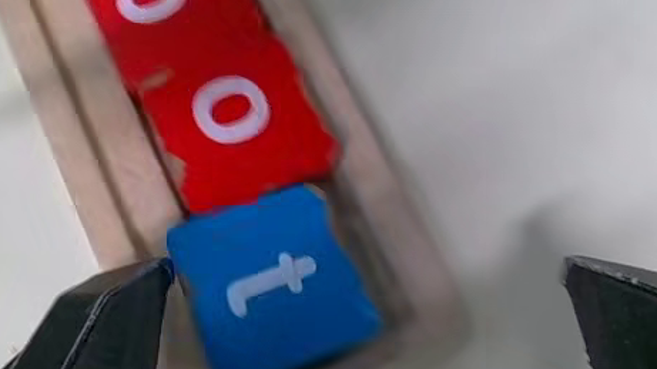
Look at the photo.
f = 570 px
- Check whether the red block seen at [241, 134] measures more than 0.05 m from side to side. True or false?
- False.
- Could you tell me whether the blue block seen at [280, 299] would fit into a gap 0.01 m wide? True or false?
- False.
